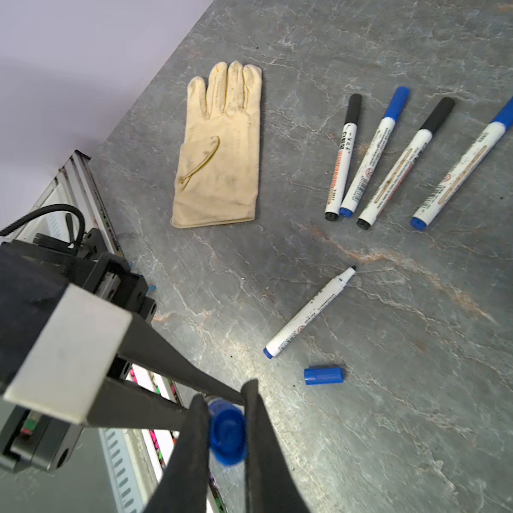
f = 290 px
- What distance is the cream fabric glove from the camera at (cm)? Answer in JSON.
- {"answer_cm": 40.2}
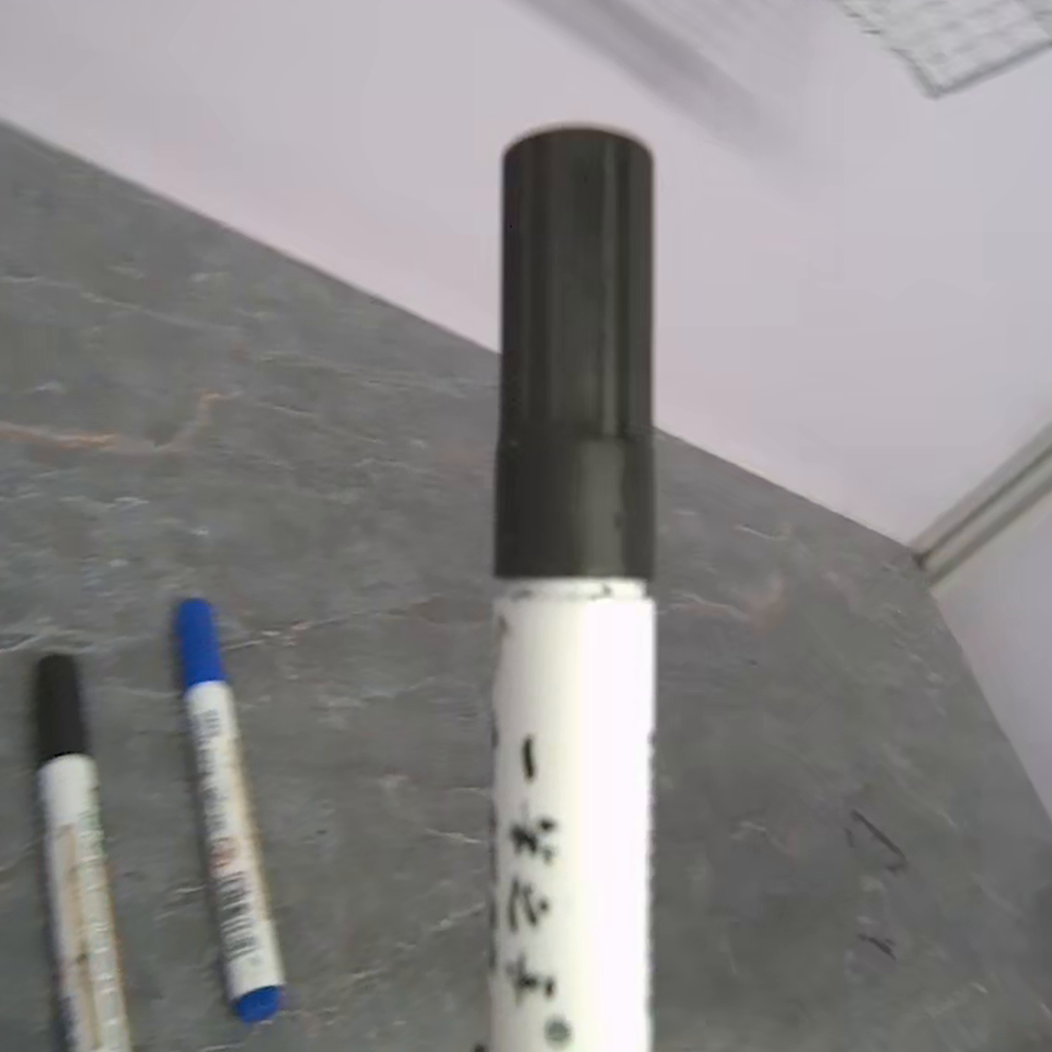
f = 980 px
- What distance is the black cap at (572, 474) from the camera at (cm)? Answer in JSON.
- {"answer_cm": 7.4}
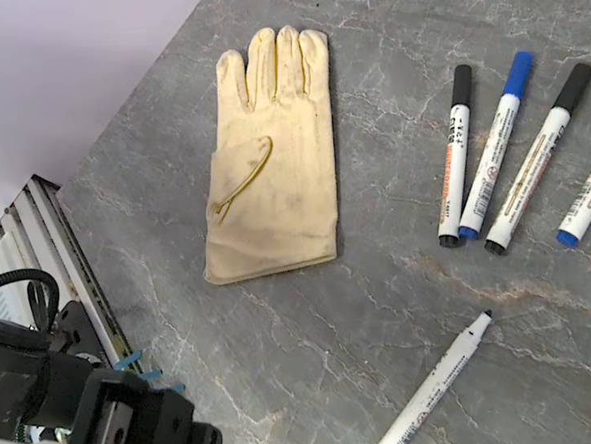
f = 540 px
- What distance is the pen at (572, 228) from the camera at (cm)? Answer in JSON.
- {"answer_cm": 34.1}
